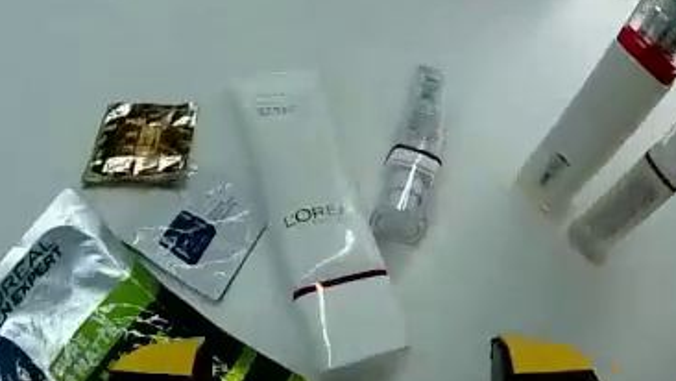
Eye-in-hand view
Tell me the width of the small bottle at <416, 152> in the real world.

2.8 cm

Find the depth of the small bottle at <416, 152>.

20.8 cm

